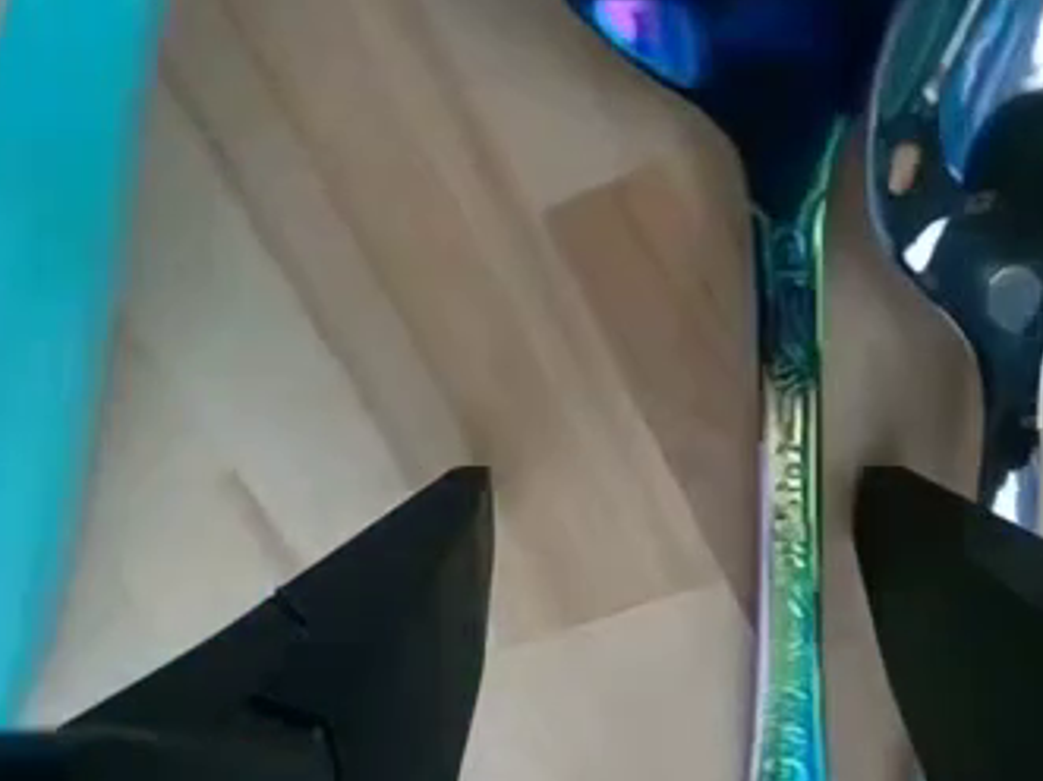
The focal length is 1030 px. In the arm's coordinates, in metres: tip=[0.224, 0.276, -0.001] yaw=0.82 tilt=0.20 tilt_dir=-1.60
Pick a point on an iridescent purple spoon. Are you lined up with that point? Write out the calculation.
Iridescent purple spoon: pixel (776, 354)
Going straight down, the gripper lands at: (707, 528)
Offset right in the picture ~ 0.005 m
Offset up in the picture ~ 0.022 m
Picture right, in the arm's axes = (cos(yaw), sin(yaw)) = (cos(0.82), sin(0.82)) = (0.682, 0.731)
Picture up, in the arm's axes = (-sin(yaw), cos(yaw)) = (-0.731, 0.682)
Move = offset right * picture right + offset up * picture up = 0.005 * (0.682, 0.731) + 0.022 * (-0.731, 0.682) = (-0.013, 0.019) m
New position = tip + move = (0.224, 0.276) + (-0.013, 0.019) = (0.211, 0.295) m
Distance to move = sqrt((-0.013)**2 + 0.019**2) = 0.023 m
Lined up (within 0.02 m)? 0.023 >= 0.02, so no
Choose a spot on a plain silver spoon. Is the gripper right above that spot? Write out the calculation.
Plain silver spoon: pixel (1038, 70)
Going straight down, the gripper lands at: (707, 528)
Offset right in the picture ~ 0.023 m
Offset up in the picture ~ 0.050 m
Picture right, in the arm's axes = (cos(yaw), sin(yaw)) = (cos(0.82), sin(0.82)) = (0.682, 0.731)
Picture up, in the arm's axes = (-sin(yaw), cos(yaw)) = (-0.731, 0.682)
Move = offset right * picture right + offset up * picture up = 0.023 * (0.682, 0.731) + 0.050 * (-0.731, 0.682) = (-0.021, 0.051) m
New position = tip + move = (0.224, 0.276) + (-0.021, 0.051) = (0.203, 0.327) m
Distance to move = sqrt((-0.021)**2 + 0.051**2) = 0.055 m
Lined up (within 0.02 m)? 0.055 >= 0.02, so no
